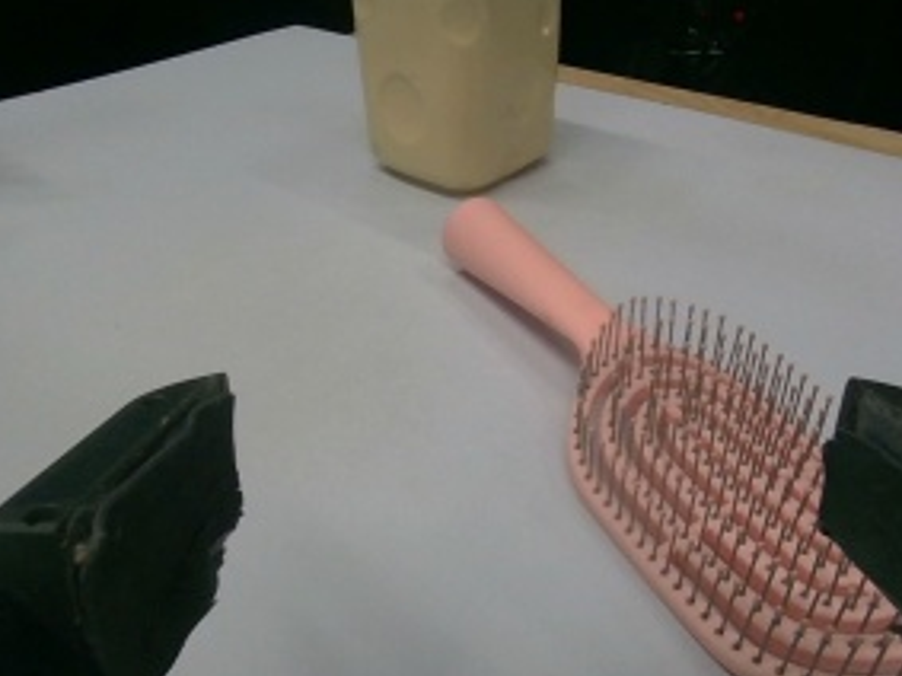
**Question:** To push the pink hairbrush off the farther of the photo's left and right edges, which side of it do I poke, left or right?
**Answer:** Right.

**Question:** If you stood in front of the camera looking at it, would the pink hairbrush be on your right?
**Answer:** No.

**Question:** Sweeping a ruler's edge bottom-to-top across the picture, which object does it meet first, the pink handle or the pink hairbrush?
**Answer:** The pink hairbrush.

